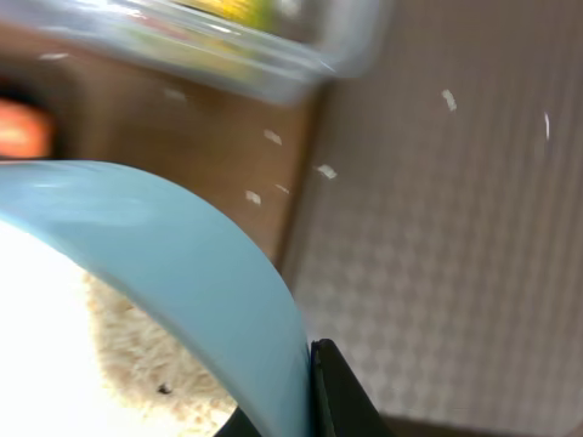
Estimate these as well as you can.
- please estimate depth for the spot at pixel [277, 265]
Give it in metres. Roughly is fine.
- About 0.26 m
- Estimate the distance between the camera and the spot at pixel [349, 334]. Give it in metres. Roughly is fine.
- About 0.27 m
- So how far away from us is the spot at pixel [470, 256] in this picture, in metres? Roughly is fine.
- About 0.29 m
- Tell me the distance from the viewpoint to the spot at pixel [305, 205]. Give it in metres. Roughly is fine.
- About 0.26 m
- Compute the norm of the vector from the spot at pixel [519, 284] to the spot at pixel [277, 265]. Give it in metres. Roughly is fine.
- About 0.19 m
